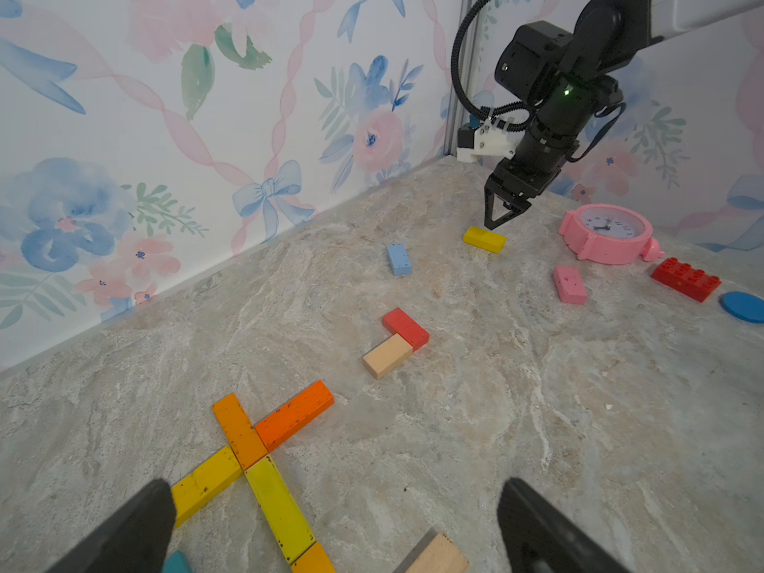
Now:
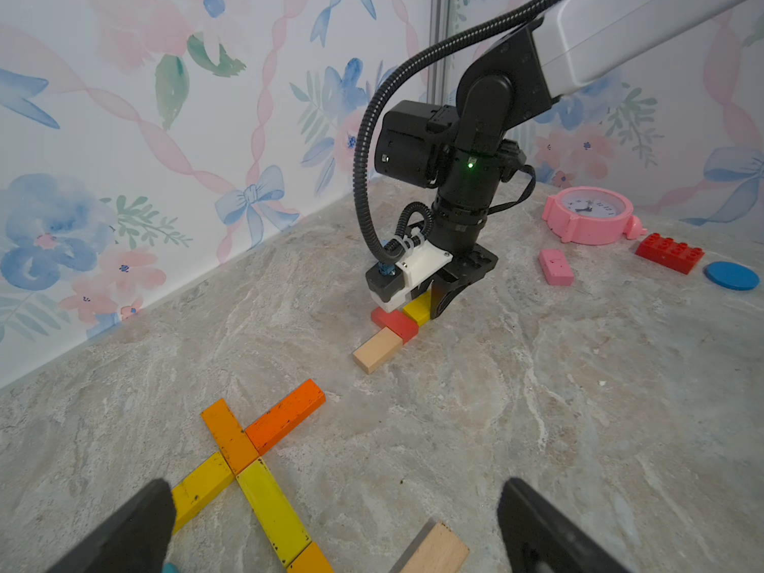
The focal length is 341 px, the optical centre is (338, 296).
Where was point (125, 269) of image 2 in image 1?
[141, 255]
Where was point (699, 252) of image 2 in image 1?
[716, 281]
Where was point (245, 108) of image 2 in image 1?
[268, 102]
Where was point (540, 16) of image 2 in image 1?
moved
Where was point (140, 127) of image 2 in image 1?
[164, 116]
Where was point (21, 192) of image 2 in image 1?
[44, 175]
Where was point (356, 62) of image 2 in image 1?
[382, 59]
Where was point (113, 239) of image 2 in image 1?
[132, 226]
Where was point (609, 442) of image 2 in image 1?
[612, 466]
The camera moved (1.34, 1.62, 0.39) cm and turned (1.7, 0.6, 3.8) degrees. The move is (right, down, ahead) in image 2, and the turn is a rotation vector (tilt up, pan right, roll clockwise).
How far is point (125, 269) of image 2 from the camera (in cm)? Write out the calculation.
Same point in image 1: (141, 255)
Lens distortion: small
Without the rotation = (141, 255) rotated by (-1.7, -0.6, -3.8) degrees = (135, 278)
Shift in x = 135 - 125 = 10 px
Pixels from centre = 135 - 338 = -203 px
Depth = (focal length · move right - pixels from centre · move ahead) / shift = (341 · 1.34 - (-203) · 0.39) / 10 = (456.94 - (-79.17)) / 10 = 536.11 / 10 = 53.6 cm
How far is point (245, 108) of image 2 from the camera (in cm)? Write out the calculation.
Same point in image 1: (268, 102)
Lens distortion: small, but non-square pixels can throw off triangulation
Estimated depth ≈ 55.4 cm
